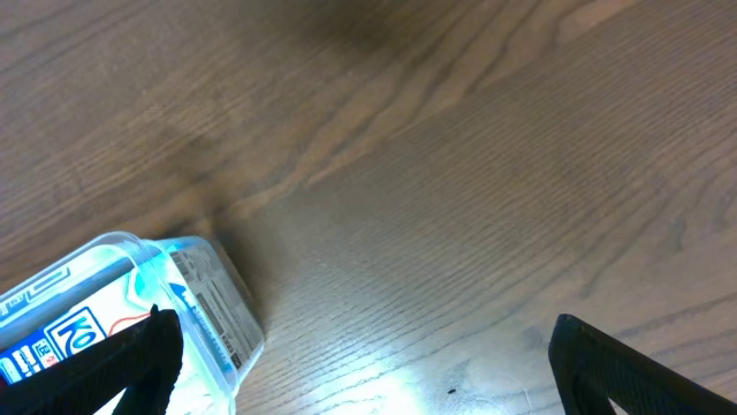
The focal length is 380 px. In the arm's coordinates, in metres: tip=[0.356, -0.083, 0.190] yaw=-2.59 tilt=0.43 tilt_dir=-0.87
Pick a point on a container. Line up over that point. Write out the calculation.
Container: at (93, 294)
Spot straight below the gripper: (383, 250)
Error right in the picture ≈ -0.217 m
Error up in the picture ≈ -0.033 m
Picture right, in the arm's axes = (cos(yaw), sin(yaw)) = (cos(-2.59), sin(-2.59)) = (-0.852, -0.524)
Picture up, in the arm's axes = (-sin(yaw), cos(yaw)) = (0.524, -0.852)
Move = error right · picture right + error up · picture up = -0.217 · (-0.852, -0.524) + (-0.033) · (0.524, -0.852) = (0.168, 0.142) m
New position = tip + move = (0.356, -0.083) + (0.168, 0.142) = (0.524, 0.059) m
Distance to move = √(0.168² + 0.142²) = 0.220 m
Lined up already (within 0.02 m)? 0.220 ≥ 0.02, so no
